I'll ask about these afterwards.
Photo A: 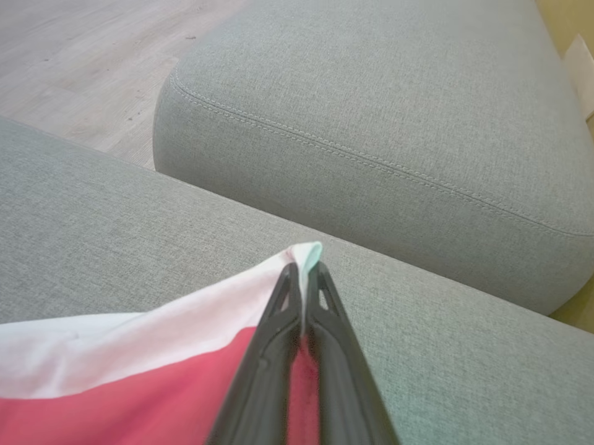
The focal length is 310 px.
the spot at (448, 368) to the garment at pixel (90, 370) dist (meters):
0.162
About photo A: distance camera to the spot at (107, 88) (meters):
0.904
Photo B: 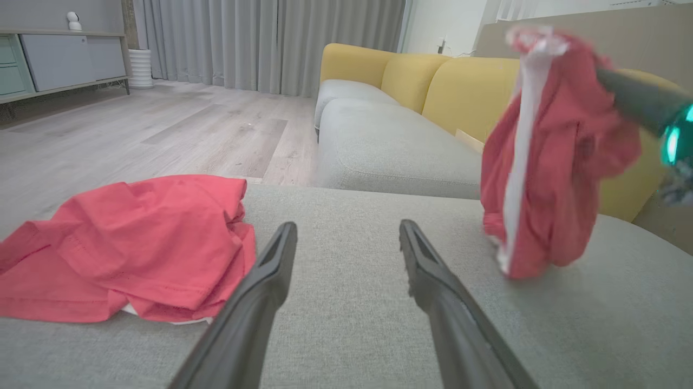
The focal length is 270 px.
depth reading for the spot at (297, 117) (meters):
2.484
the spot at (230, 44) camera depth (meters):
3.180
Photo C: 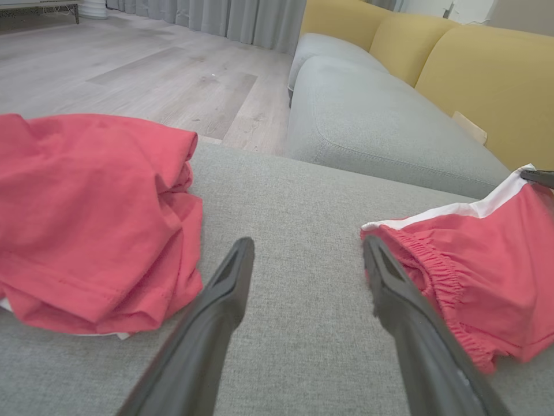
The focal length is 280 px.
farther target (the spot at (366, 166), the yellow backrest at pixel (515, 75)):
yellow backrest at pixel (515, 75)
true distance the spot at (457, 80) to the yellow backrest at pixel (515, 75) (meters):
0.318
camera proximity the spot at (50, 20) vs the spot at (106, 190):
spot at (106, 190)
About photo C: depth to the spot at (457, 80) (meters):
1.077
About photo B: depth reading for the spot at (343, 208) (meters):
0.398
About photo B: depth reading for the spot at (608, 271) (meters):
0.346
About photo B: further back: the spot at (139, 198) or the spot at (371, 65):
spot at (371, 65)
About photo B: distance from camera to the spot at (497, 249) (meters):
0.346
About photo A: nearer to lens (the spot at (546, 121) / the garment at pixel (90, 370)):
garment at pixel (90, 370)
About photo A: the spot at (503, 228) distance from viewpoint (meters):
0.304
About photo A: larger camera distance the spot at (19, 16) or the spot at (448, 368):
spot at (19, 16)
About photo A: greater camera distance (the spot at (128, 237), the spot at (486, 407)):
spot at (128, 237)
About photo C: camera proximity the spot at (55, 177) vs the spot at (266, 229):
spot at (55, 177)
